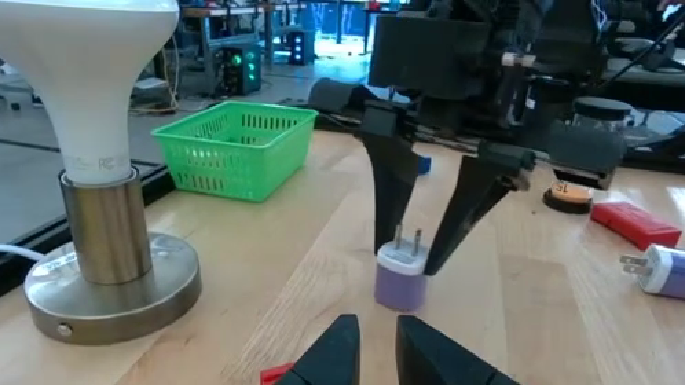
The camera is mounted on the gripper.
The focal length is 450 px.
fingertip-to-adapter at (402,286) lateral offset - 3 centimeters right
required lateral move for the prongs at (409,244) - Right
fingertip plane to the adapter at (402,286) - 15 centimeters
the prongs at (409,244) depth - 28 centimeters
